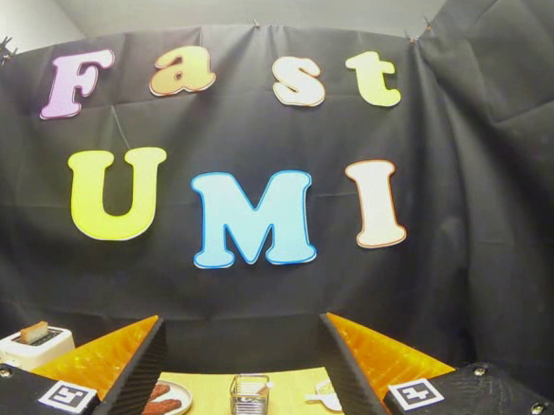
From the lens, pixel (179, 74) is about 91 centimeters away.
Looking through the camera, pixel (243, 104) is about 87 centimeters away.
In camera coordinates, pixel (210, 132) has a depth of 85 centimeters.
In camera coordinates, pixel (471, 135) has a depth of 77 centimeters.
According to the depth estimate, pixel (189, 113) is 87 centimeters from the camera.
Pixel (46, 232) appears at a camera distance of 77 centimeters.
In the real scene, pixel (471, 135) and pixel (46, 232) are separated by 134 centimeters, point to point.
